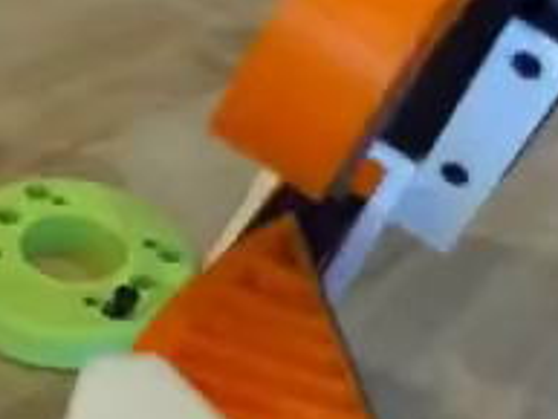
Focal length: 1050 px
Give the 3D distance separating point (x=13, y=284) and point (x=325, y=215).
Answer:
Approx. 15.6 cm
i need the depth for point (x=44, y=405)
Answer:
Approx. 35.2 cm
Let me know the depth of point (x=348, y=65).
Answer:
Approx. 13.5 cm
Does the camera see point (x=13, y=284) at a greater distance than point (x=345, y=15)?
Answer:
Yes
